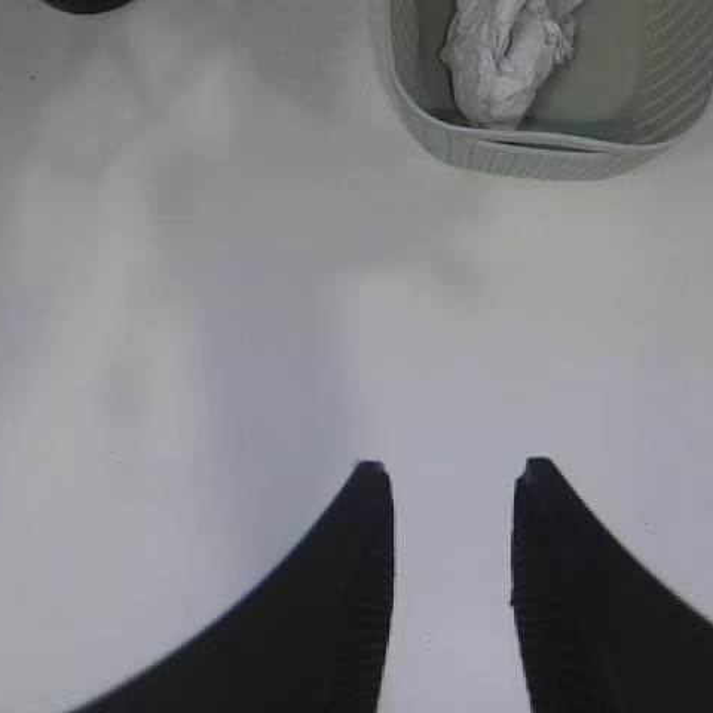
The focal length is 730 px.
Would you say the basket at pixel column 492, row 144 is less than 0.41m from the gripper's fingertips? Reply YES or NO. YES
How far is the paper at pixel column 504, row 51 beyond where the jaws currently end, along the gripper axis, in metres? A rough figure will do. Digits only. 0.30
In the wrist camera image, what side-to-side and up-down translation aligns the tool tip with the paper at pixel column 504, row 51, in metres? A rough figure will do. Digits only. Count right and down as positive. [0.03, -0.05]
